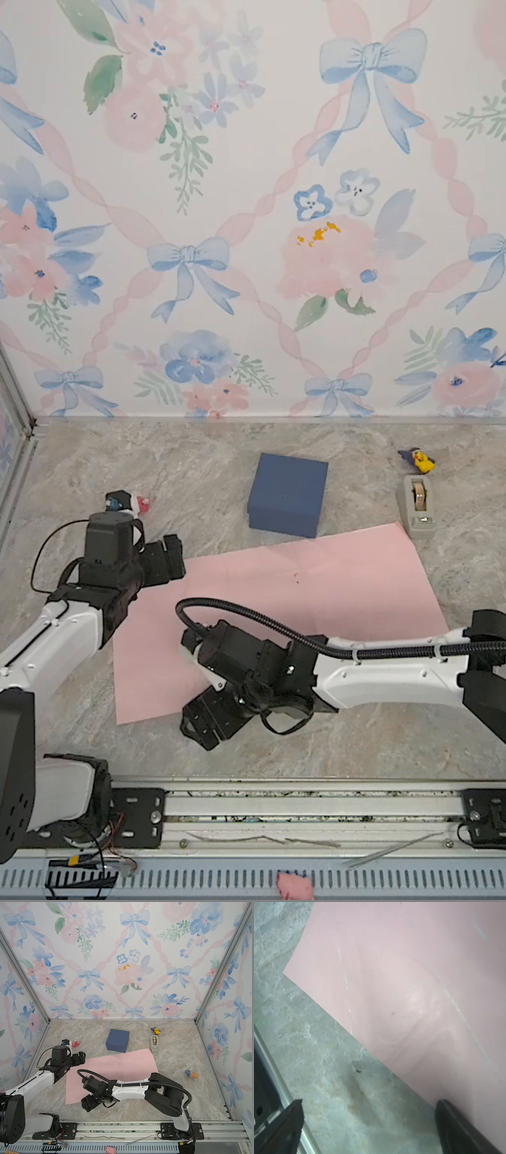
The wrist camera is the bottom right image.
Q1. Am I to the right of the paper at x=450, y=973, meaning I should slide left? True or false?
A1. False.

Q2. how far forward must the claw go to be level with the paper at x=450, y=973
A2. Around 3.3 centimeters.

